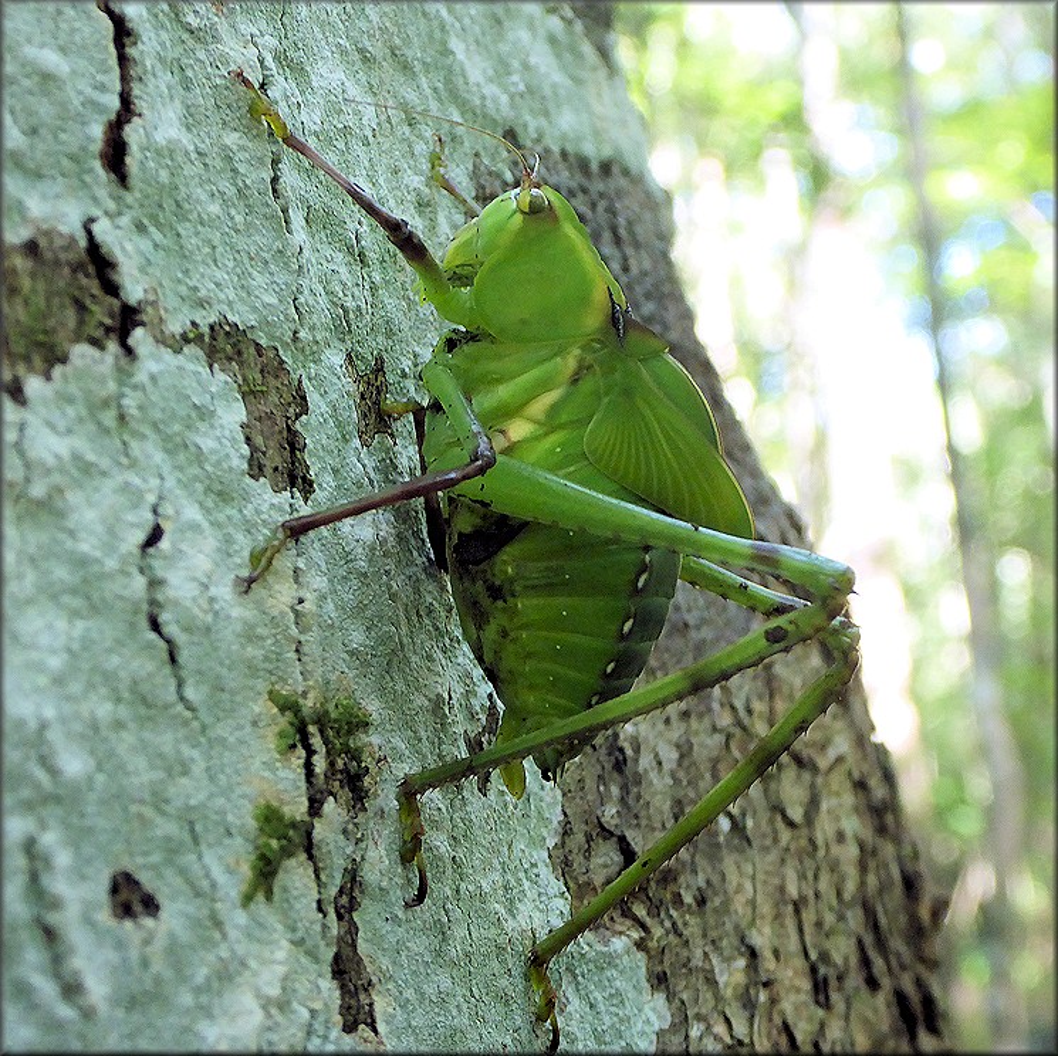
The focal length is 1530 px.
What depth does the camera see the green katydid at pixel (575,511) at (mm)?

143

Roughly how long would you say the green katydid at pixel (575,511) is (mm)?

70

